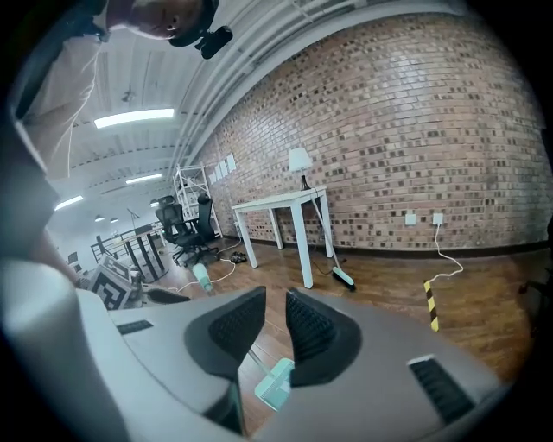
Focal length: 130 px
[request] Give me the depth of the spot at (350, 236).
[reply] Its depth is about 3.9ft.
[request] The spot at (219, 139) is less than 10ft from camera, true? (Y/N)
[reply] Y
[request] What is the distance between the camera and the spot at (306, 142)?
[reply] 3.8ft from the camera.
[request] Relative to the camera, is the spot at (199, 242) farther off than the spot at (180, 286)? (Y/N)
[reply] Y
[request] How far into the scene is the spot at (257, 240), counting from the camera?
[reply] Estimated at 7.2ft.
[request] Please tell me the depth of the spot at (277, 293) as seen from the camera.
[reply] I'd say 3.2ft.
